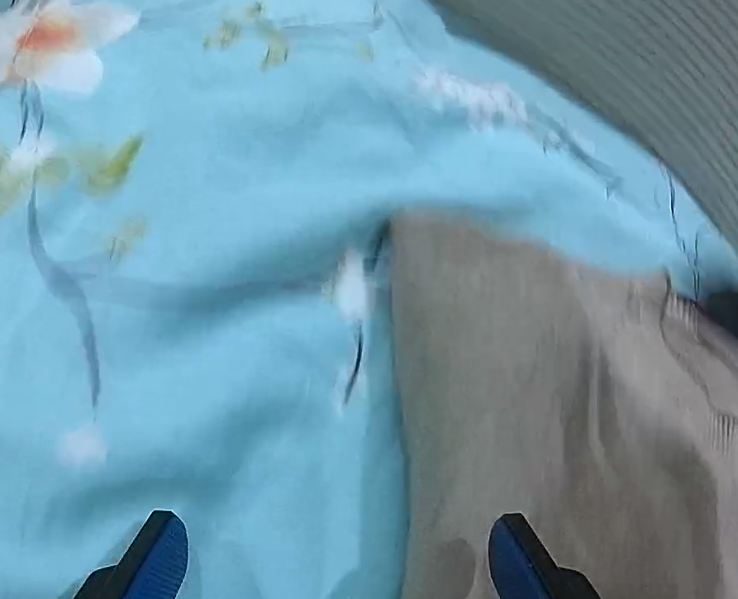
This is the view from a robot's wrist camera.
1. I'm checking: the light-blue flowered bedsheet at 101,409 further than 5.2 centimeters from the camera?
yep
2. Please tell me the depth of the spot at pixel 307,128 as seen from the camera. Give it in centimeters. Answer in a sentence.
The spot at pixel 307,128 sits about 22.2 centimeters away.
3. What's the distance to the spot at pixel 348,155 from the camera position? Give it in centimeters. Answer in a sentence.
It's about 22.5 centimeters away.
4. The spot at pixel 406,519 is less than 30 centimeters from camera, true?
yep
5. What's nearer the camera in this picture, the spot at pixel 215,484 or the spot at pixel 696,83? Tell me briefly.
Going with the spot at pixel 215,484.
6. Is the spot at pixel 265,413 more distant from the camera than 38 centimeters?
nope
7. distance camera the spot at pixel 153,275
Give it in centimeters. Tell me briefly.
15.8 centimeters or so.
